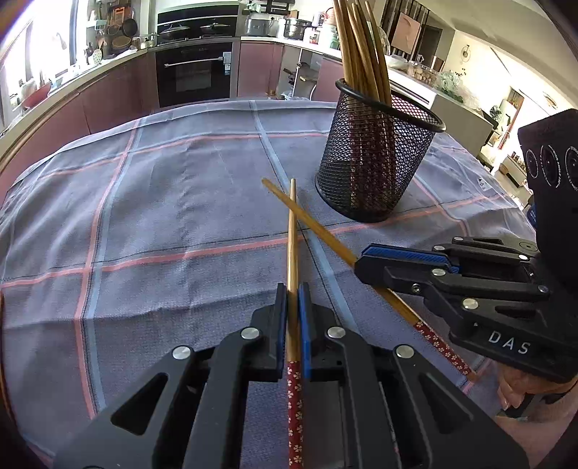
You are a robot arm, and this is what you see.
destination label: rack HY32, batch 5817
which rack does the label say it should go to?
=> it should go to rack HY32.
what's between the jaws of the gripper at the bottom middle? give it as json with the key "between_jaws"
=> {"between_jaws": "thin wooden stick with a red patterned end"}
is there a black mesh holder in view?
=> yes, there's a black mesh holder near the top right.
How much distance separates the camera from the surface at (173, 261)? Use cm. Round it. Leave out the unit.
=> 13
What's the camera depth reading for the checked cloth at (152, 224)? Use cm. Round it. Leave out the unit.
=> 15
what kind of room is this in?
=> it looks like a kitchen, with cabinets and an oven in the background.
